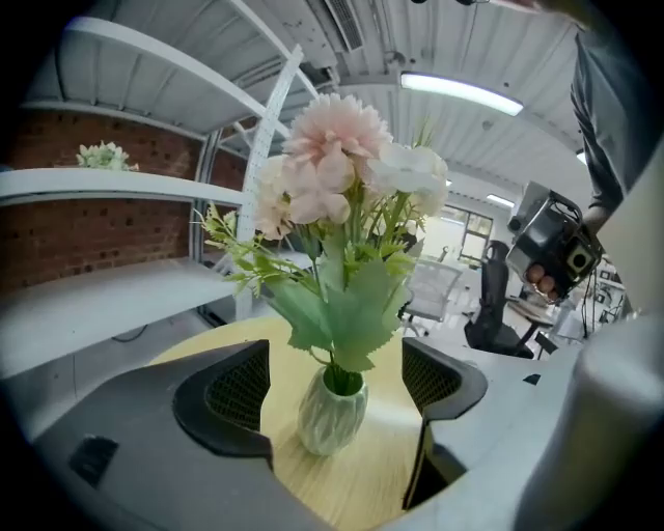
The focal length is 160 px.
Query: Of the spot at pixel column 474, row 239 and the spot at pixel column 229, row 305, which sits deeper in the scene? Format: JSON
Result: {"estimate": "spot at pixel column 474, row 239"}
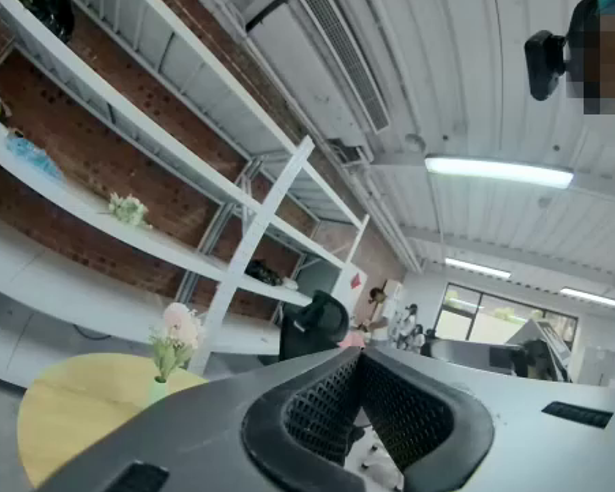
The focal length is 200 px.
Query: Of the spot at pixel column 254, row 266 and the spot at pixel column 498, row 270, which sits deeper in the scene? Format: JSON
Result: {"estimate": "spot at pixel column 498, row 270"}
